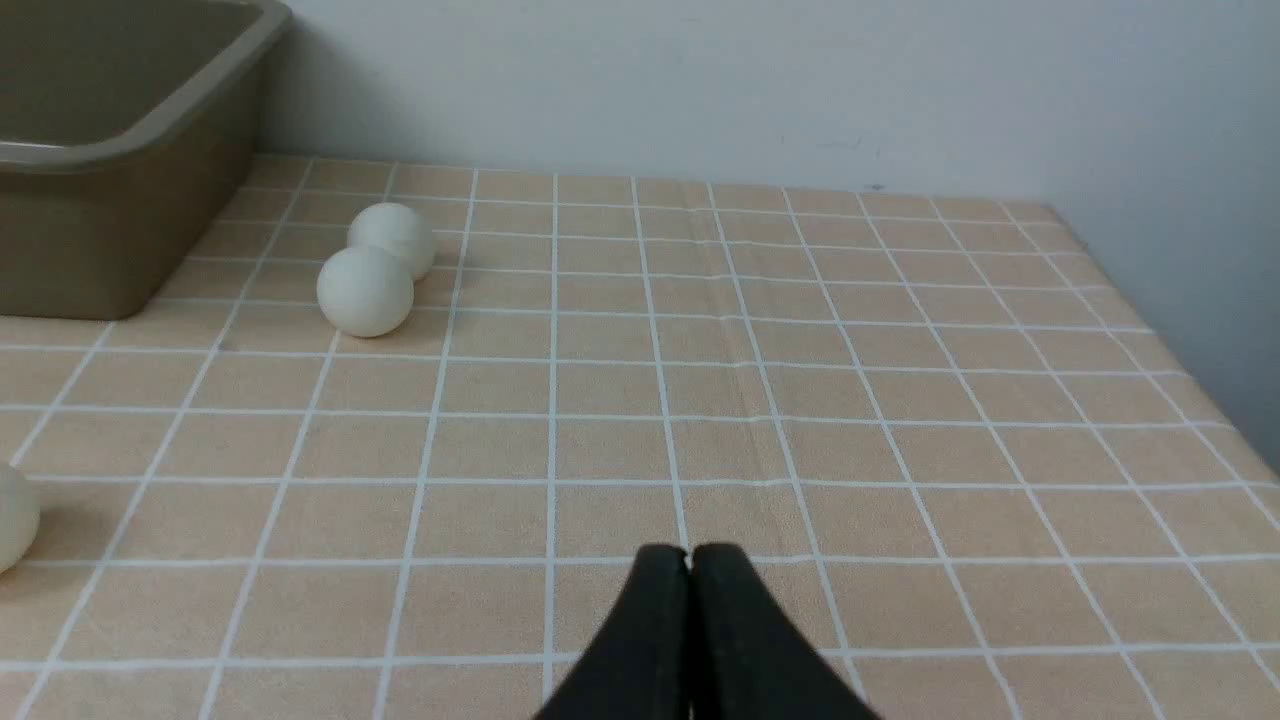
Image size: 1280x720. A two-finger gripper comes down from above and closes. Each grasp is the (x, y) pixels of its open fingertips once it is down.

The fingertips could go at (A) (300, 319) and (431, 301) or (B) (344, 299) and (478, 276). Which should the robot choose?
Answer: A

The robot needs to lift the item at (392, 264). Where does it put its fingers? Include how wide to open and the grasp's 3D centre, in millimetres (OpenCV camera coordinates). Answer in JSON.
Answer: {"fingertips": [[294, 328], [438, 302]], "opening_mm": 63, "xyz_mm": [-131, -28, 408]}

